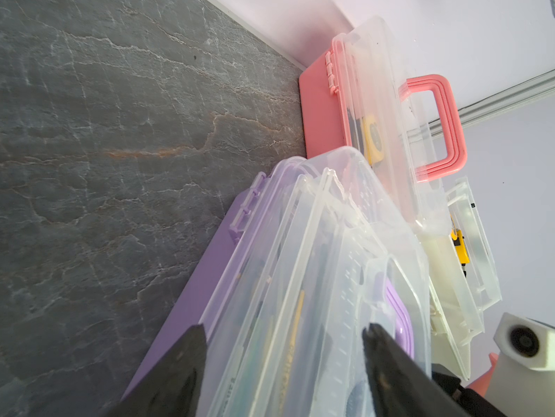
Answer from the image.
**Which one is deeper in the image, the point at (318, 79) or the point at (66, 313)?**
the point at (318, 79)

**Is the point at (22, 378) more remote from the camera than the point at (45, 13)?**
no

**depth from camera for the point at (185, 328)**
16.1 cm

